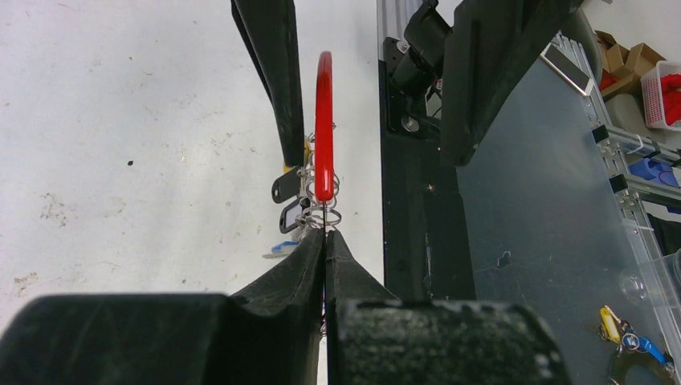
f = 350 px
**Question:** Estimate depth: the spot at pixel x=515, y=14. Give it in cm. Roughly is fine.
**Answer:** 12

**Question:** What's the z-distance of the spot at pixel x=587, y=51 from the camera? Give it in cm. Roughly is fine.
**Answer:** 89

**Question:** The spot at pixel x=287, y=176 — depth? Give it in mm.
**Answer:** 412

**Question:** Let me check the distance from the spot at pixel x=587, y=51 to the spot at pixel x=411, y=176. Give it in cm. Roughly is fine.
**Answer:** 75

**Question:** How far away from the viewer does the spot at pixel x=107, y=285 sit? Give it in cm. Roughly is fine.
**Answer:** 32

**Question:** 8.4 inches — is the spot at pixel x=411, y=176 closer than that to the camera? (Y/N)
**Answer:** N

